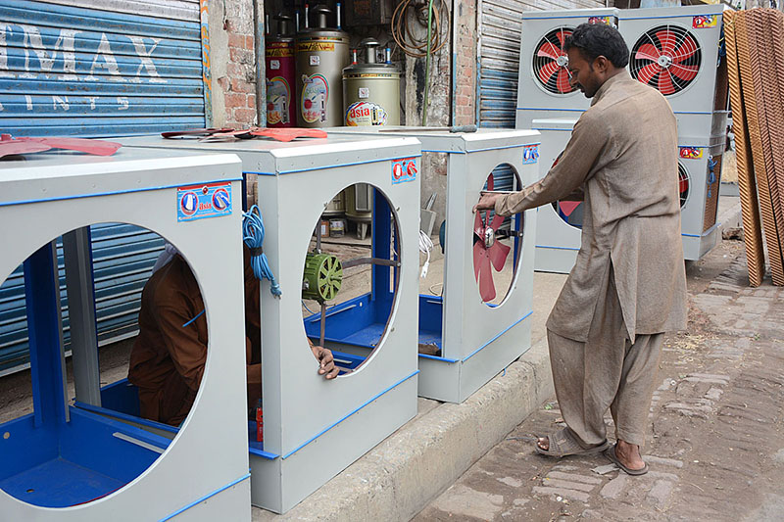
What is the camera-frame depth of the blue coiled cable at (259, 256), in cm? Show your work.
Edge pixels: (251, 205), (276, 297)
Physical span across the view ~ 30.8 cm
Span in pixels = sqrt((276 - 251)**2 + (297 - 205)**2) = 95 px
Focal length ~ 760 px
Distance = focal length * physical span / span in pixels = 760 * 30.8 / 95 = 246.4 cm
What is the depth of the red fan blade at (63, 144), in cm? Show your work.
Edge pixels: (17, 137), (118, 150)
Physical span across the view ~ 31.0 cm
Span in pixels = sqrt((118 - 17)**2 + (150 - 137)**2) = 102 px
Distance = focal length * physical span / span in pixels = 760 * 31.0 / 102 = 231.0 cm
